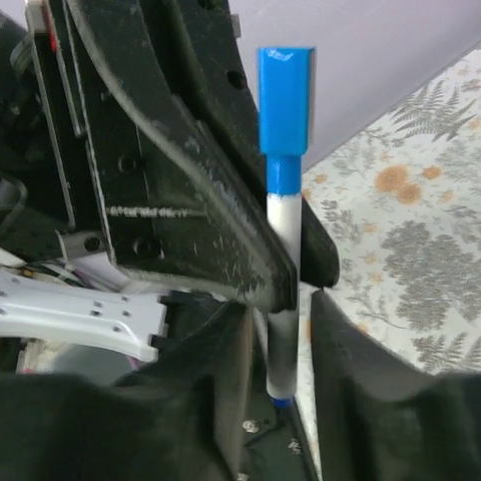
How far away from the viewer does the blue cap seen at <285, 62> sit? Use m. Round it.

Around 0.10 metres.

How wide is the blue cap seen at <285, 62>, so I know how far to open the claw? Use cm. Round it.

Around 1 centimetre.

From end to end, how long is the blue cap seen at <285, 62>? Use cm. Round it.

Around 2 centimetres.

